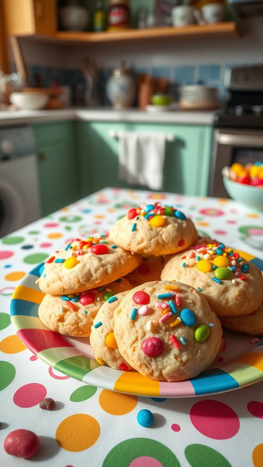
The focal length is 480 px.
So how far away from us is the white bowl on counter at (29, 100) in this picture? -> 9.7 feet
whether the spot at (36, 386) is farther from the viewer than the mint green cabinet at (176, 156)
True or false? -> false
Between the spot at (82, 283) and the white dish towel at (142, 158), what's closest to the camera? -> the spot at (82, 283)
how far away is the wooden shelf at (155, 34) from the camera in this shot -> 10.1 feet
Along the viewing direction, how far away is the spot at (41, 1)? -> 10.0 feet
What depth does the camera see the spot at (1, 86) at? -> 10.0 feet
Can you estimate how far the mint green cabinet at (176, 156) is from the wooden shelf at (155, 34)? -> 2.7 feet
